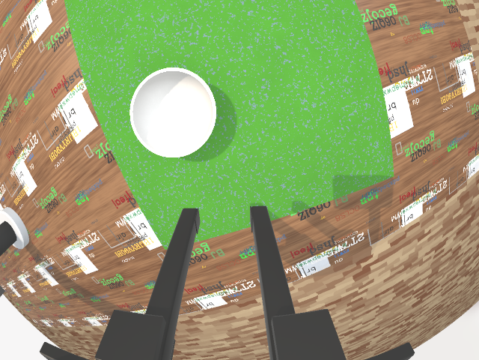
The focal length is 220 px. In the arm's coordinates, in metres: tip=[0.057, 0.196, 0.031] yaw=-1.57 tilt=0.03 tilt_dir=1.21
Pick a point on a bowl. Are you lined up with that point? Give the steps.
Bowl: pixel (173, 112)
Going straight down, the gripper lands at: (230, 170)
Gap right in the picture ≈ -0.056 m
Gap up in the picture ≈ 0.066 m
Picture right, in the arm's axes = (cos(yaw), sin(yaw)) = (cos(-1.57), sin(-1.57)) = (0.001, -1.000)
Picture up, in the arm's axes = (-sin(yaw), cos(yaw)) = (1.000, 0.001)
Move = gap right × picture right + gap up × picture up = -0.056 × (0.001, -1.000) + 0.066 × (1.000, 0.001) = (0.066, 0.056) m
Goal = tip + move = (0.057, 0.196) + (0.066, 0.056) = (0.123, 0.252) m
Distance to move = √(0.066² + 0.056²) = 0.087 m
Lined up (within 0.02 m)? 0.087 ≥ 0.02, so no
